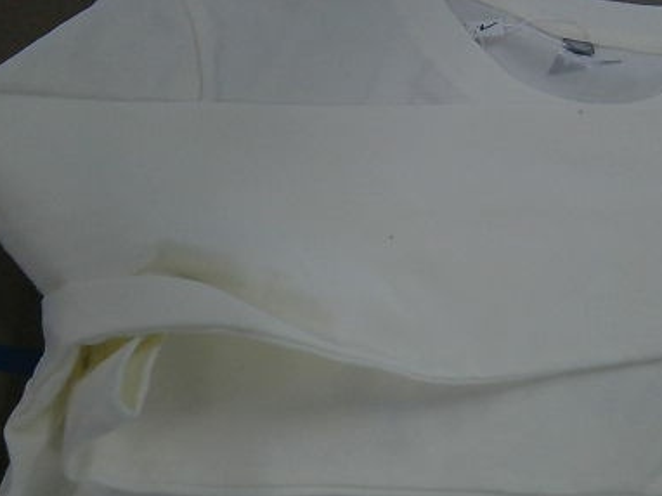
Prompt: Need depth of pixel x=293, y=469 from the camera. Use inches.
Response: 12.4in

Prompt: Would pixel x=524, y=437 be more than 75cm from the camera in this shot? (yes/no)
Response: No

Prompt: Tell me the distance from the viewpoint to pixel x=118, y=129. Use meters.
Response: 0.349m

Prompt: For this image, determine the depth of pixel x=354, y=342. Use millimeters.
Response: 337mm

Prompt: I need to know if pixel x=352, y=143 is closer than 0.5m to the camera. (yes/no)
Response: Yes

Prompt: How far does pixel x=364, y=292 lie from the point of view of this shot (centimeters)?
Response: 34.7cm

